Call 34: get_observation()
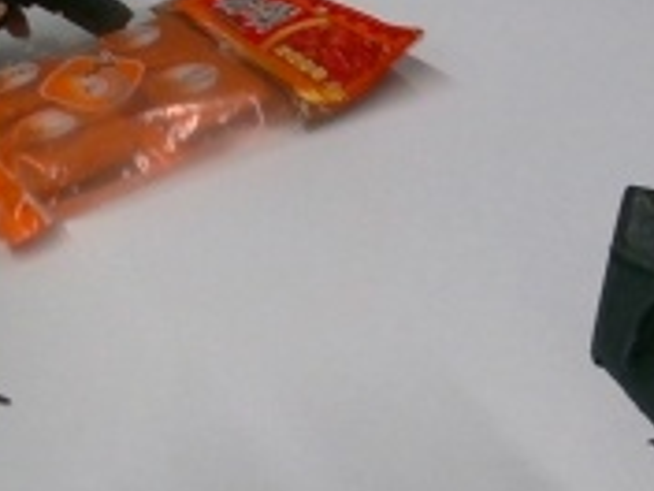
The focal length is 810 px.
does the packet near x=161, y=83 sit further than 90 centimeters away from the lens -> No.
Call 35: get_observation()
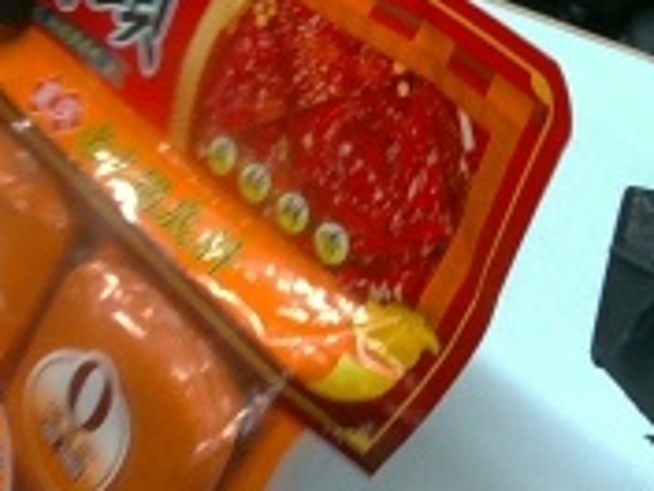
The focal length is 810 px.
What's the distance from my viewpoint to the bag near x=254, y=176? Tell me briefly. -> Depth: 18.8 centimeters.
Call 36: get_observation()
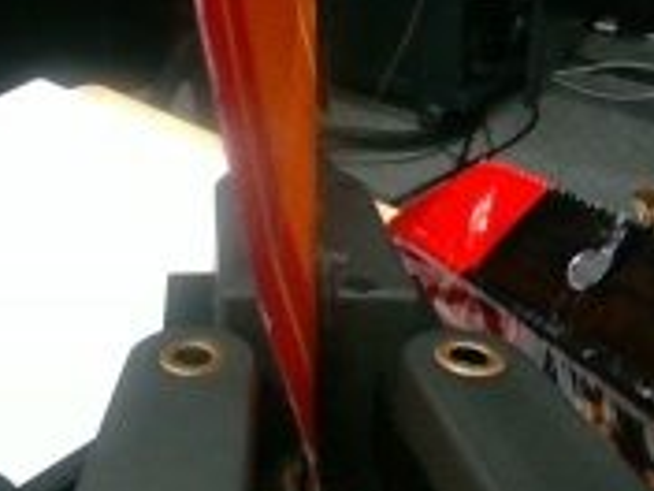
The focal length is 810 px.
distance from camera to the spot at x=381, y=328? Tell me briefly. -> Somewhere near 8.0 centimeters.
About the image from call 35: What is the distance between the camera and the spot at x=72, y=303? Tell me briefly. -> Estimated at 19.7 centimeters.
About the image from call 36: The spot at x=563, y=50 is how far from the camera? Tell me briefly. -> Looks like 197.2 centimeters.
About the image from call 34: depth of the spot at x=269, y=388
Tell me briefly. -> About 30.4 centimeters.
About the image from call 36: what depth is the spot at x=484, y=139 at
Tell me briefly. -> It's about 186.7 centimeters away.
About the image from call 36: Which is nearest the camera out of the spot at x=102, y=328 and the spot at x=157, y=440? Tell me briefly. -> The spot at x=157, y=440 sits closer.
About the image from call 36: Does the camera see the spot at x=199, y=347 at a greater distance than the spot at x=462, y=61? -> No.
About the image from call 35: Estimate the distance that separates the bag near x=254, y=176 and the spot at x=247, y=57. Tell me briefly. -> 2.8 centimeters or so.
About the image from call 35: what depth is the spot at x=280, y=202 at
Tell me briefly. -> The camera is 18.6 centimeters from the spot at x=280, y=202.
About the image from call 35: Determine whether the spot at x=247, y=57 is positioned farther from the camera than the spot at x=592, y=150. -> No.
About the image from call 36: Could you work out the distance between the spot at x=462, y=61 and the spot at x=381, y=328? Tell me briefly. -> The distance is about 173.9 centimeters.
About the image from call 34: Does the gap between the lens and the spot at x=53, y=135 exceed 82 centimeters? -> No.
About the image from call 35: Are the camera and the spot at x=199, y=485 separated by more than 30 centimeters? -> No.
